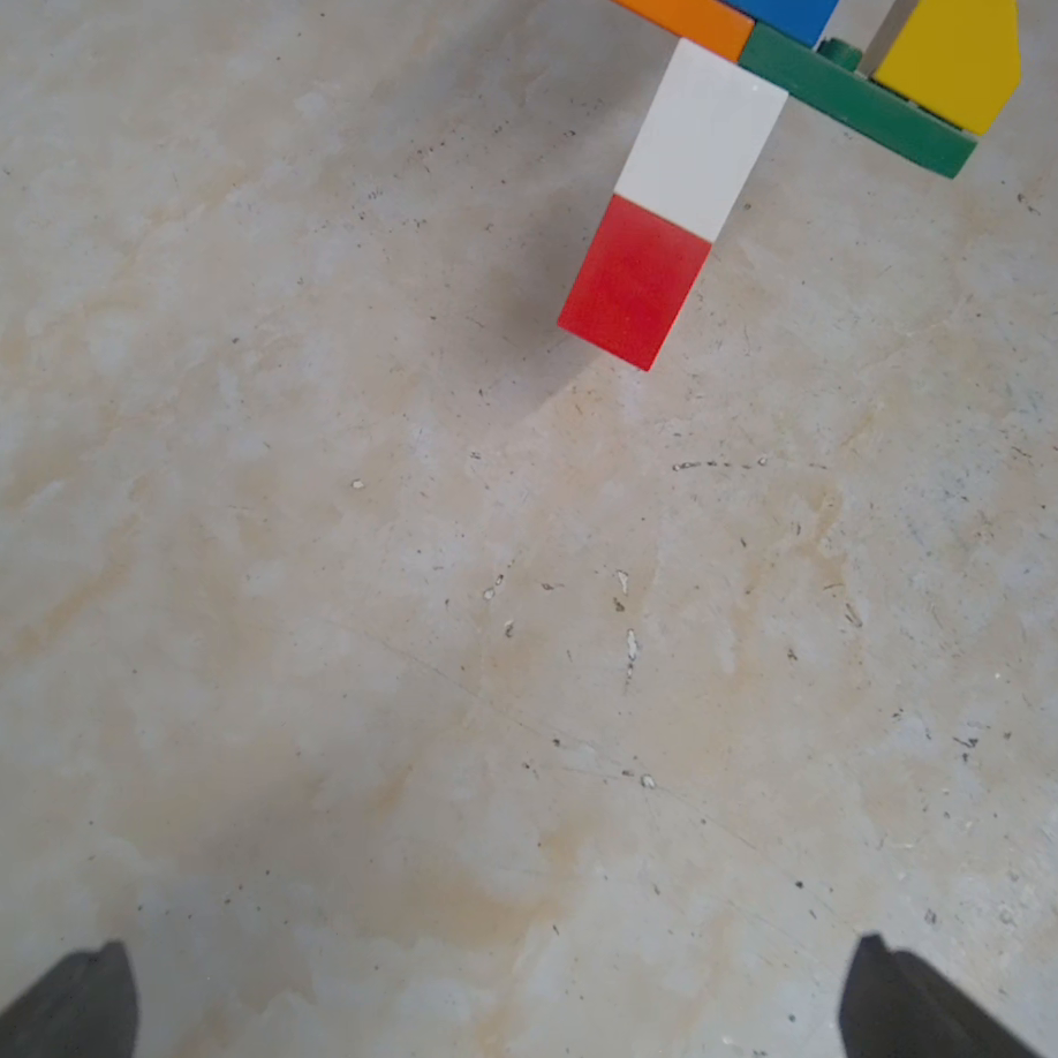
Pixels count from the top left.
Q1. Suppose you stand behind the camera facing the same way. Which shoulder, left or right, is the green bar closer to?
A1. right

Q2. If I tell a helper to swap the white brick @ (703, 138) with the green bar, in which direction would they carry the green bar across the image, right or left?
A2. left

